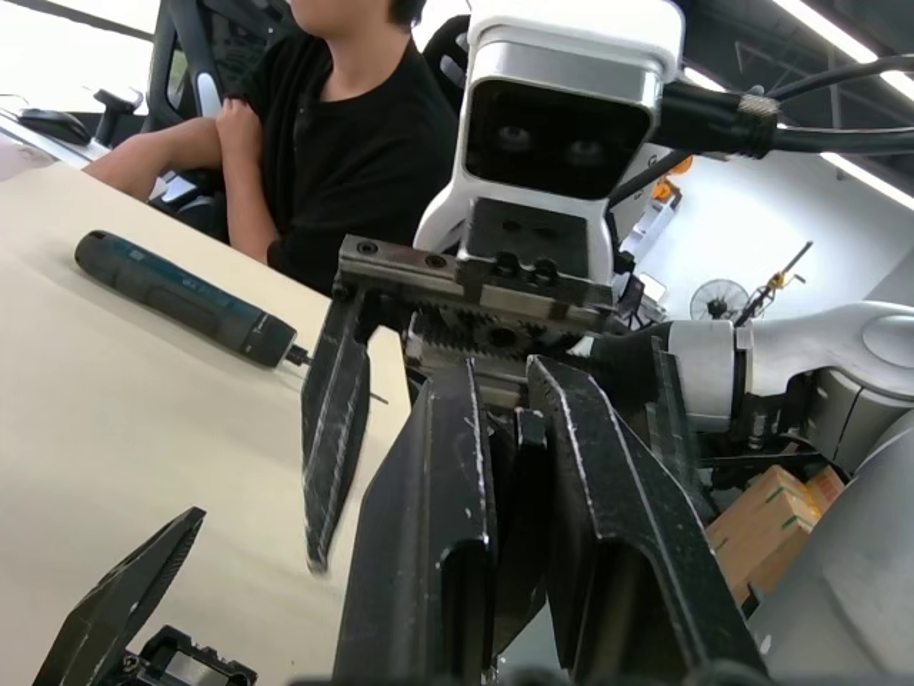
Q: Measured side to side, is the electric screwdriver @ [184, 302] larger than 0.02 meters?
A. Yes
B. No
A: A
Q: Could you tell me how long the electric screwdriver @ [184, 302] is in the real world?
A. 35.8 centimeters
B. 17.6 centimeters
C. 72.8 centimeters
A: B
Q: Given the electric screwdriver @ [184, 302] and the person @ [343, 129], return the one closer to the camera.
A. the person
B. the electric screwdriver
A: B
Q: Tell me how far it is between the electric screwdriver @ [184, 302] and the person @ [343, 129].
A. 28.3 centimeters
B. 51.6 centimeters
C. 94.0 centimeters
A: B
